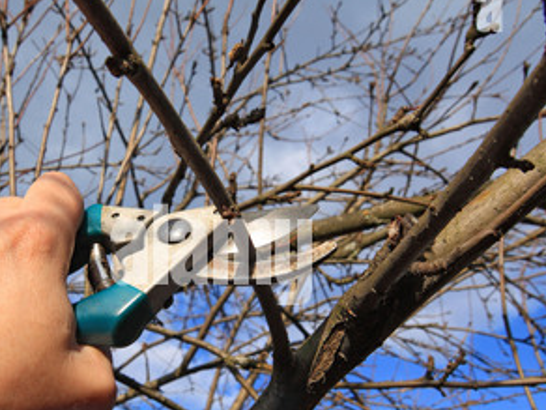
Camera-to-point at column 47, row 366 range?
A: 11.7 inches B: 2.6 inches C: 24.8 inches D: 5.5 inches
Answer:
A
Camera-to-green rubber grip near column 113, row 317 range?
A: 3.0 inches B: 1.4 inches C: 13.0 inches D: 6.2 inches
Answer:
C
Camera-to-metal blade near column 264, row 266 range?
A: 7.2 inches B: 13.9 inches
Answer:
B
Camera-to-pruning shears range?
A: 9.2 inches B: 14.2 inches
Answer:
B
